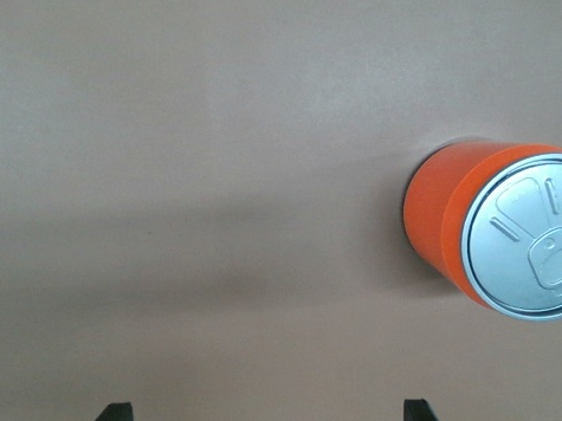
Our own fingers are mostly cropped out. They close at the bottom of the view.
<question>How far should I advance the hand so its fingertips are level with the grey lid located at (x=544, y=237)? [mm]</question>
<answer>275 millimeters</answer>
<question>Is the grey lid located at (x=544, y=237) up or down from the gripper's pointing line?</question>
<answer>Up</answer>
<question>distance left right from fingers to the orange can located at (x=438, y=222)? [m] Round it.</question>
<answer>0.16 meters to the right</answer>
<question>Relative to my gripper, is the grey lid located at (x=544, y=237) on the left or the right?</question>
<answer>Right</answer>
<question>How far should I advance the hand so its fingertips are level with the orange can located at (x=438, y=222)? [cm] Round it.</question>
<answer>33 centimeters</answer>
